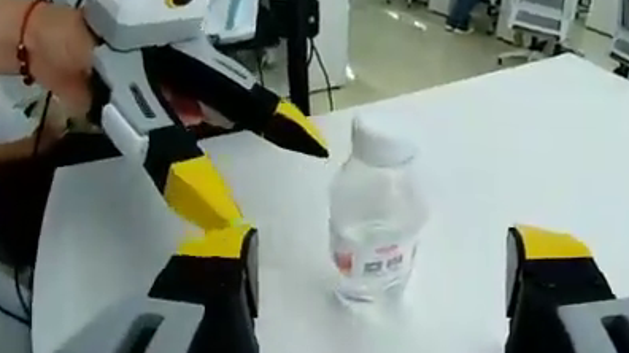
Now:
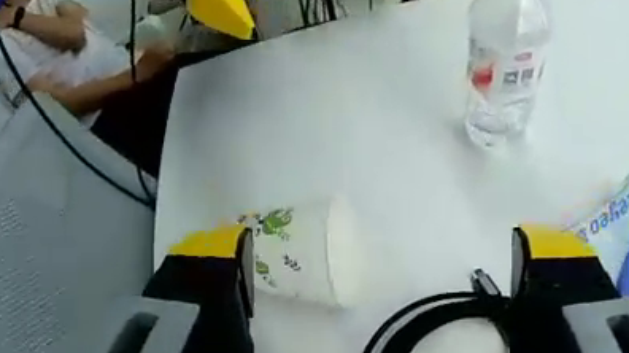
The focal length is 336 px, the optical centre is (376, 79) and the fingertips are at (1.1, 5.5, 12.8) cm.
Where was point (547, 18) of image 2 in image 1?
[418, 203]
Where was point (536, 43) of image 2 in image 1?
[403, 235]
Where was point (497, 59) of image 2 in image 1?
[357, 250]
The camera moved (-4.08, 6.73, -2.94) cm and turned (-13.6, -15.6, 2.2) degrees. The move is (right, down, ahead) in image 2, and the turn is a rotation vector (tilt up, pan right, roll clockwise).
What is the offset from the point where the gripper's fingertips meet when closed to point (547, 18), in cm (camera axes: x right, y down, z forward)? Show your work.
In image 1: (418, 203)
Lens distortion: too large to triangulate
Depth by eye ≈ 20.6 cm
Right of the camera ≈ 11.7 cm
Down from the camera ≈ -4.2 cm
Offset = (right, down, depth) − fingertips = (11.7, -4.2, 20.6) − (1.1, 5.5, 12.8) = (10.6, -9.7, 7.8) cm
Would the fingertips close on that exact spot? no
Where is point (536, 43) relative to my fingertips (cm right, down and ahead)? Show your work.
In image 1: (403, 235)
Lens distortion: too large to triangulate
Depth by eye ≈ 20.6 cm
Right of the camera ≈ 10.7 cm
Down from the camera ≈ -2.4 cm
Offset = (right, down, depth) − fingertips = (10.7, -2.4, 20.6) − (1.1, 5.5, 12.8) = (9.6, -7.9, 7.8) cm
Would the fingertips close on that exact spot? no
